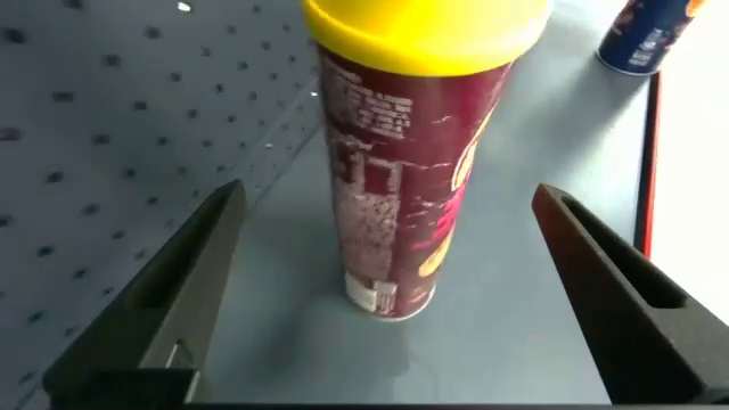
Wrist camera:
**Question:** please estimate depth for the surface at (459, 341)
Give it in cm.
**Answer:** Approximately 24.4 cm.

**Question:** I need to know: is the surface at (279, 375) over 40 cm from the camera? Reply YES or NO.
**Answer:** NO.

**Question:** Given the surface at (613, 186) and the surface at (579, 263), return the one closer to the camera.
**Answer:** The surface at (579, 263), by the look of it.

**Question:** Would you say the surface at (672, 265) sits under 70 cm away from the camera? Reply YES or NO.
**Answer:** YES.

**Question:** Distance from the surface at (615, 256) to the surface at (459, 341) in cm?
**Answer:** Straight line: 16.6 cm.

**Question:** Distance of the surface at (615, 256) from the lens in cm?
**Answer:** It's roughly 9.5 cm from the lens.

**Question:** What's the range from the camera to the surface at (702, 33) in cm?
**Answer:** It's about 45.0 cm away.

